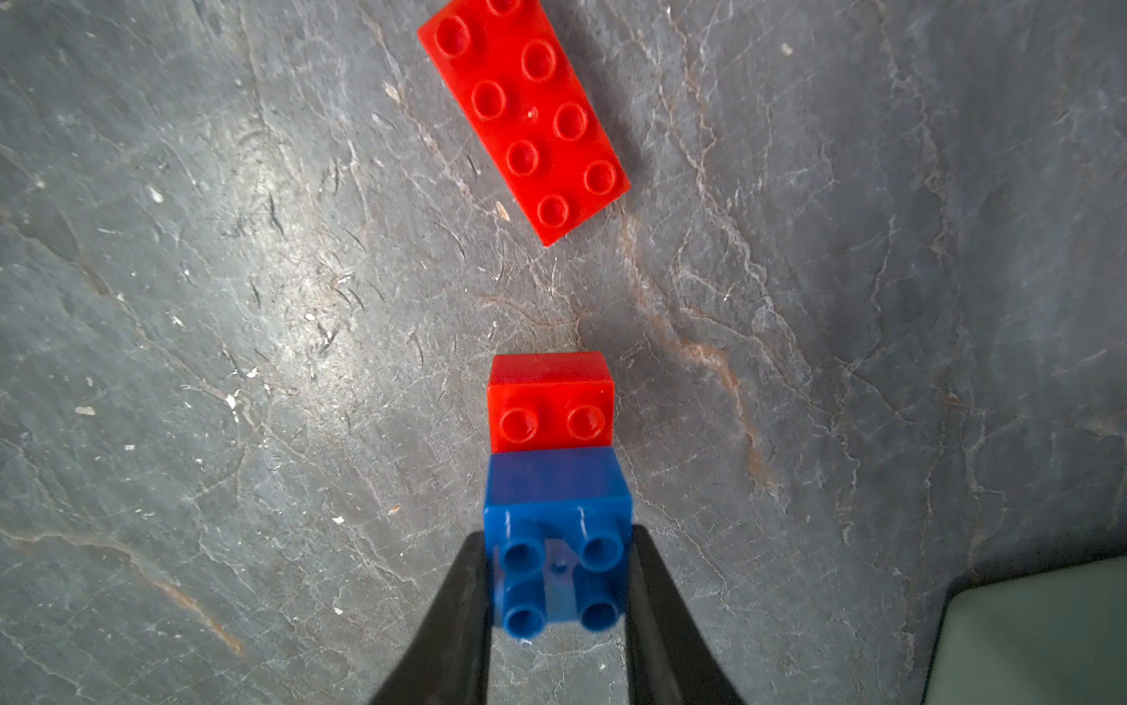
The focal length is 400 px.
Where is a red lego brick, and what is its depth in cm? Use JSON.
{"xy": [491, 42], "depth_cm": 10.6}
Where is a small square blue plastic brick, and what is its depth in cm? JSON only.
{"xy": [557, 515], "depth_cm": 8.4}
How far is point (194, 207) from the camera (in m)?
0.131
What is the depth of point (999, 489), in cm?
19.4
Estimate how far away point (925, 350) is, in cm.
16.7
